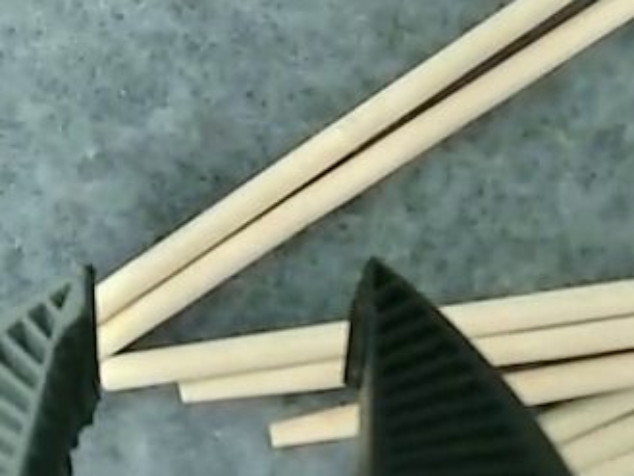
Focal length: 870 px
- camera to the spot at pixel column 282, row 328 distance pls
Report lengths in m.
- 0.149 m
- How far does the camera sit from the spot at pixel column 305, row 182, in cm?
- 14.2 cm
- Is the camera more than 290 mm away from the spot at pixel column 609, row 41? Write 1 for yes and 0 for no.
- 0
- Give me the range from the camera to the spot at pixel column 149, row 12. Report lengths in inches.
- 5.5 in
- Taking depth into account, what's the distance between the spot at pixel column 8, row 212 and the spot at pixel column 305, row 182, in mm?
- 50 mm
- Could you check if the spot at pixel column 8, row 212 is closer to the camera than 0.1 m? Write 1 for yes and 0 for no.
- 0
